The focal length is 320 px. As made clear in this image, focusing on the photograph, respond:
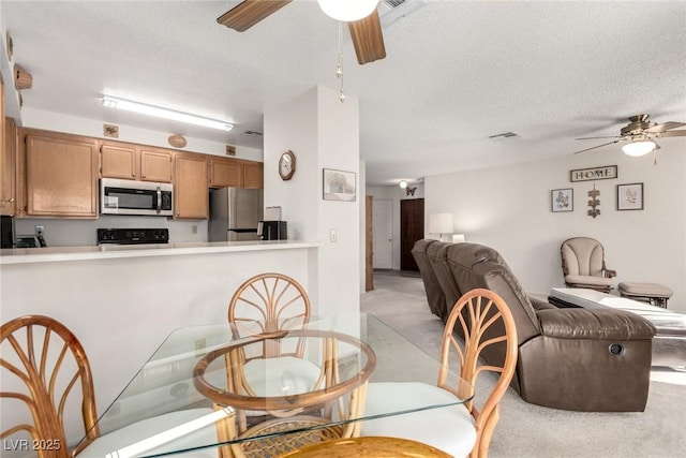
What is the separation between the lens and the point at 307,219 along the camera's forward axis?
279cm

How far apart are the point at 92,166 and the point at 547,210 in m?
6.57

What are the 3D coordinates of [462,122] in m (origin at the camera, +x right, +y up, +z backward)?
(1.36, 1.21, -3.64)

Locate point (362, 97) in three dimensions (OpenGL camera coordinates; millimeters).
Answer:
(179, 1191, -2893)

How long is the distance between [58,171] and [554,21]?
14.3ft

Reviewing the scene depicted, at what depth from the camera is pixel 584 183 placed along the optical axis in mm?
5172

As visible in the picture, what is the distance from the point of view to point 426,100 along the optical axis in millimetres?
2965

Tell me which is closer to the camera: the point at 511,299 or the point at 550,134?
the point at 511,299

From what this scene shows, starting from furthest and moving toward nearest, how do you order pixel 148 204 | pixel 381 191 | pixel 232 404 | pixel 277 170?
1. pixel 381 191
2. pixel 148 204
3. pixel 277 170
4. pixel 232 404

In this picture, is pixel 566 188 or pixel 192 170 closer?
pixel 192 170

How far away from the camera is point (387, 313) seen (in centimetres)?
454

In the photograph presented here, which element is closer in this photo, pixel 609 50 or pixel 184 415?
pixel 184 415

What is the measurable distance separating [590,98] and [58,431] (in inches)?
161

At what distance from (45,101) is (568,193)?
6.92 metres

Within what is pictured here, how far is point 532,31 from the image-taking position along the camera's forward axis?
1904 millimetres

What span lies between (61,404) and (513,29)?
2.73 metres

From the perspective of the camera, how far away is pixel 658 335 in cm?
239

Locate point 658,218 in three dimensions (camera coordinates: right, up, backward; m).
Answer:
(4.45, 0.15, -4.51)

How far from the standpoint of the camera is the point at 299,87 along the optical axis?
267cm

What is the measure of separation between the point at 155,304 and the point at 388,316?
120 inches

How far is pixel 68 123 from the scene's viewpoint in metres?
3.32

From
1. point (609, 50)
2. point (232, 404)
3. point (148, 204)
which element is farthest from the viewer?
point (148, 204)

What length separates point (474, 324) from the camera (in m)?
1.33
